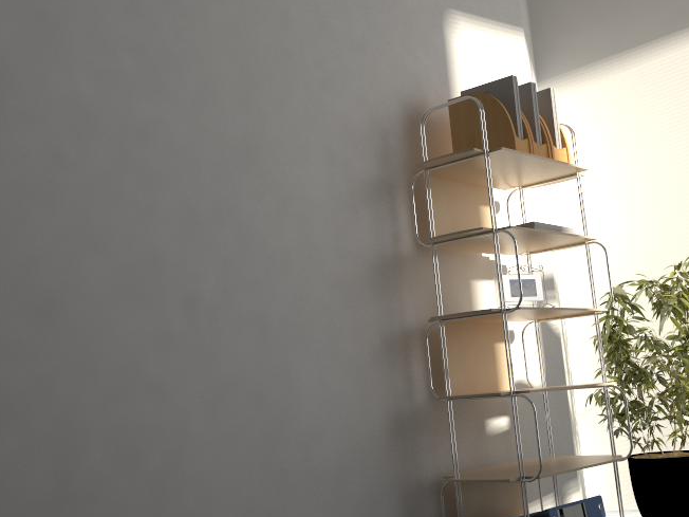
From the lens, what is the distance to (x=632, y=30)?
4658mm

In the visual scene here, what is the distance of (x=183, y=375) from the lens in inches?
93.9

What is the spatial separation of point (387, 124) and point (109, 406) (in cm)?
144

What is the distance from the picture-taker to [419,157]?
328 centimetres

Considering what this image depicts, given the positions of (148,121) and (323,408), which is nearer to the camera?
(148,121)

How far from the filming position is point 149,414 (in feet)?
7.52

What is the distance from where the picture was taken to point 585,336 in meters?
4.55

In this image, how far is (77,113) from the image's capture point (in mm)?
2271

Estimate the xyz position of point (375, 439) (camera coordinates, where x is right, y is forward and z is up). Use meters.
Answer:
(0.10, 2.89, -0.55)

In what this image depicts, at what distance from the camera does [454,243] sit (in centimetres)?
309

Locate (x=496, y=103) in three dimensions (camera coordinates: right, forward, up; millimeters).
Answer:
(504, 3110, 517)

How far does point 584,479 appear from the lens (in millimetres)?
4395

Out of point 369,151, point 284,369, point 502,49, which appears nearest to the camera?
point 284,369

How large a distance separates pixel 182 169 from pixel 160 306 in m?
0.38

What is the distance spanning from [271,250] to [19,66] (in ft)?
2.83

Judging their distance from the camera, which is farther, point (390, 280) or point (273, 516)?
point (390, 280)

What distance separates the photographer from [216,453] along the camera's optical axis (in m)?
2.42

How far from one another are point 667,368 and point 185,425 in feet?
7.64

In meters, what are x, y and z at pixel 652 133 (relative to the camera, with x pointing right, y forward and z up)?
(1.50, 4.58, 0.61)

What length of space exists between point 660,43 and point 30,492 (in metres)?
3.76

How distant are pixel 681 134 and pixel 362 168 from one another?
2.19 meters

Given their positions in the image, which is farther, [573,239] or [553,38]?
[553,38]

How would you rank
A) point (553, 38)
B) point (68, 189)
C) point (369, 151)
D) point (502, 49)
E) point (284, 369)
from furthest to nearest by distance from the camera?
point (553, 38), point (502, 49), point (369, 151), point (284, 369), point (68, 189)
